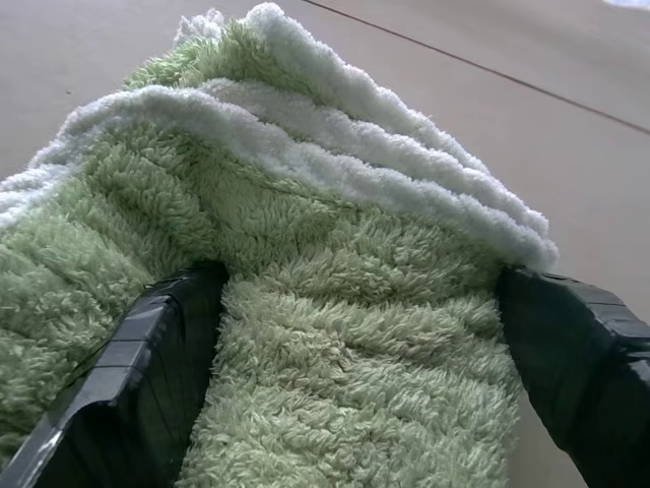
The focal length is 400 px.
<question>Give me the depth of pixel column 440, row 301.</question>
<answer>8.6 cm</answer>
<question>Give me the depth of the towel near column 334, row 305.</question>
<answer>8.2 cm</answer>
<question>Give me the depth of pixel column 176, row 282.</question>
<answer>7.8 cm</answer>
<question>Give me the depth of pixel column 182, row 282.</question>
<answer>7.8 cm</answer>
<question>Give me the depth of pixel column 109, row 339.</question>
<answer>6.7 cm</answer>
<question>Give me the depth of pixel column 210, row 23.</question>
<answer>9.8 cm</answer>
